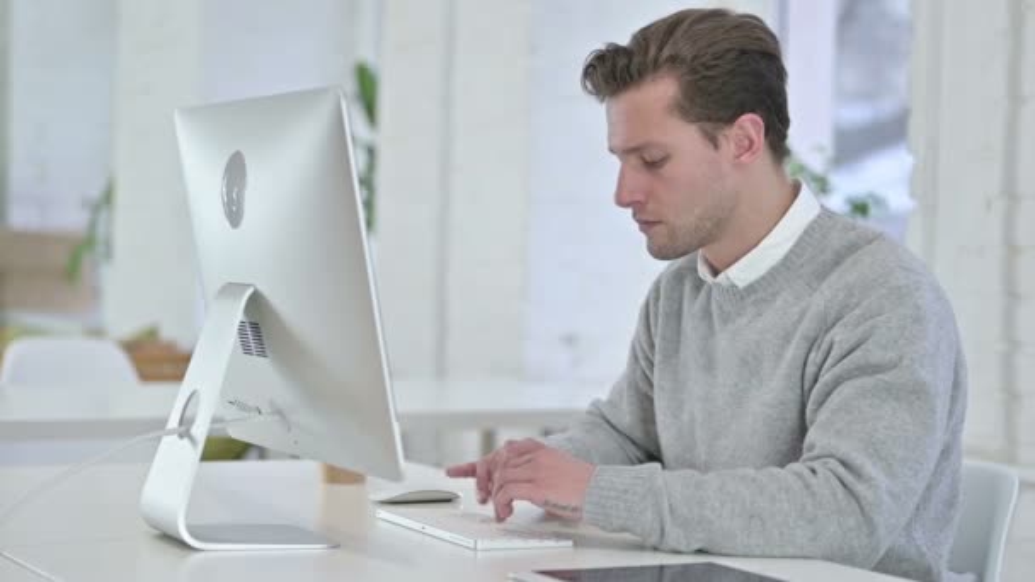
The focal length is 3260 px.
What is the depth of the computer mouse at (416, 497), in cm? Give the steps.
Endpoints: (373, 498), (460, 495)
Actual size: about 9.6 cm
Size in the image = sqrt((460 - 373)^2 + (498 - 495)^2) = 87 px
Depth = focal length * actual size / size in the image = 3260 * 9.6 / 87 = 359.7 cm
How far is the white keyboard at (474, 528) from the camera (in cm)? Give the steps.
Endpoints: (382, 506), (553, 547)
Actual size: about 18.4 cm
Size in the image = sqrt((553 - 382)^2 + (547 - 506)^2) = 176 px
Depth = focal length * actual size / size in the image = 3260 * 18.4 / 176 = 340.8 cm
